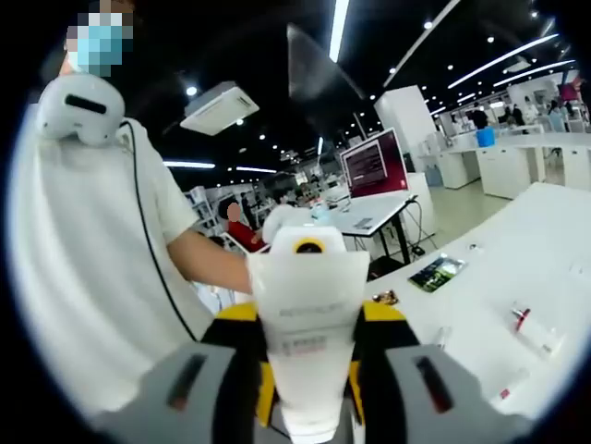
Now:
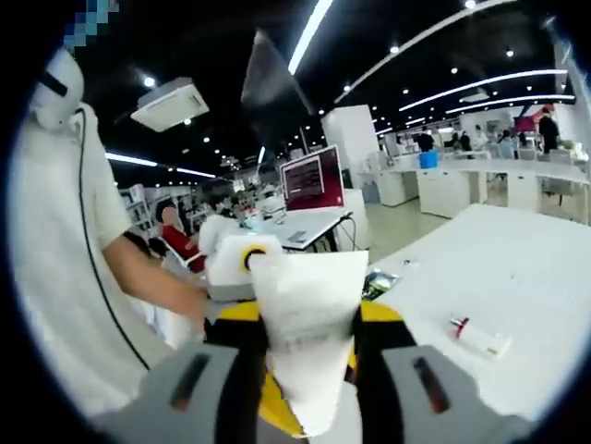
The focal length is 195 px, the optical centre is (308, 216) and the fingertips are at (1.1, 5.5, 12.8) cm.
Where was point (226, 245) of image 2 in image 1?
[280, 238]
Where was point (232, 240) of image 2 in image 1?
[286, 233]
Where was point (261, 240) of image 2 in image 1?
[317, 231]
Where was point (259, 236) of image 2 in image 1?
[315, 227]
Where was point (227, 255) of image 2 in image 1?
[280, 248]
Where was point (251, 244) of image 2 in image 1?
[305, 236]
